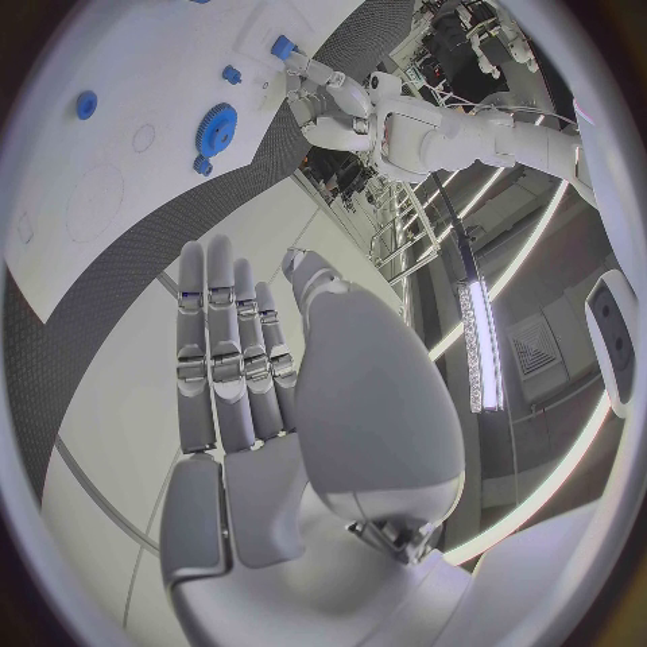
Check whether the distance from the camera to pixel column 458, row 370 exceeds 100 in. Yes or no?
No
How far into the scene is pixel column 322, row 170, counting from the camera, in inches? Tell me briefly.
It's about 60.0 in away.
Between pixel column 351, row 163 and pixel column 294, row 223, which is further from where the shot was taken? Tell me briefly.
Pixel column 351, row 163 is farther.
